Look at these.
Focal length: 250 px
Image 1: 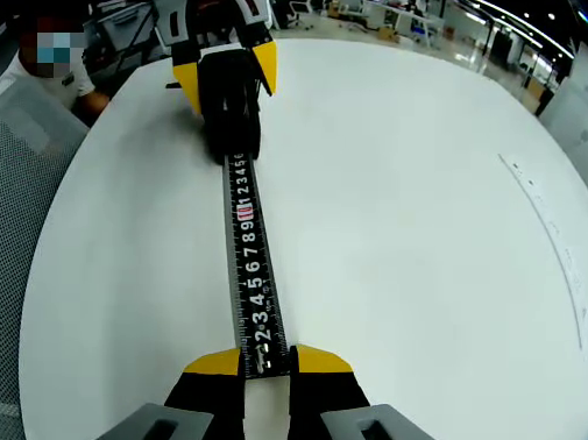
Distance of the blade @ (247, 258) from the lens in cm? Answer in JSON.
{"value_cm": 14.1}
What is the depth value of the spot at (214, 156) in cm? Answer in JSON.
{"value_cm": 20.7}
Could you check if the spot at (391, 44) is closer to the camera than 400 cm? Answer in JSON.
{"value": true}
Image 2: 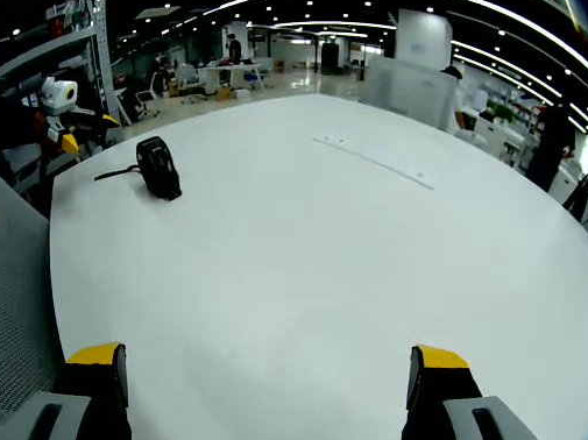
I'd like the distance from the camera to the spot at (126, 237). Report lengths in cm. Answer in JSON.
{"value_cm": 27.3}
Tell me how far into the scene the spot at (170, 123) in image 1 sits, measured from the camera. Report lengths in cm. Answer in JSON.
{"value_cm": 24.5}
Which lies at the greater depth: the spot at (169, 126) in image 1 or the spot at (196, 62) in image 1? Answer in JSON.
{"value": "spot at (169, 126) in image 1"}
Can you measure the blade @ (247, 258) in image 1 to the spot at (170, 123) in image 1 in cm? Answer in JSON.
{"value_cm": 20.5}
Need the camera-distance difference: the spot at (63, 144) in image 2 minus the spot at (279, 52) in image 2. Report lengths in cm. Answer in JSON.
{"value_cm": -476.2}
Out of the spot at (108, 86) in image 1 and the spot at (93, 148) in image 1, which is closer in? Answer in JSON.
{"value": "spot at (93, 148) in image 1"}
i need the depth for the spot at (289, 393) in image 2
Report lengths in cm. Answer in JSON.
{"value_cm": 15.6}
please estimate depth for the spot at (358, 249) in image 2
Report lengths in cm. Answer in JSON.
{"value_cm": 28.4}
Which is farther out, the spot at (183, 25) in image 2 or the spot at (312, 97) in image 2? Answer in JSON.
{"value": "spot at (183, 25) in image 2"}
